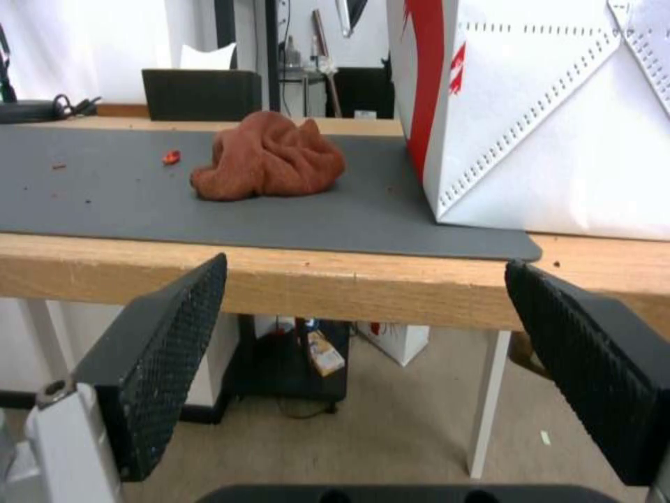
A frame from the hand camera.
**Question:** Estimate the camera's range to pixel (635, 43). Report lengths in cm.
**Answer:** It's roughly 20.4 centimeters from the lens.

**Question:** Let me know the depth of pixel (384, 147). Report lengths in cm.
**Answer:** The camera is 48.0 centimeters from pixel (384, 147).

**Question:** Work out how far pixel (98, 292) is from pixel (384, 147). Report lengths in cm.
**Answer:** My estimate is 37.2 centimeters.

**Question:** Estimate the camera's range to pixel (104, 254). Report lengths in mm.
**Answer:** The camera is 206 millimeters from pixel (104, 254).

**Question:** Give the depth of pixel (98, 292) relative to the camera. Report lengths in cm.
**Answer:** 20.6 centimeters from the camera.

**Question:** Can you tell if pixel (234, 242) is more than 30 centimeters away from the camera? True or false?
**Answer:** false

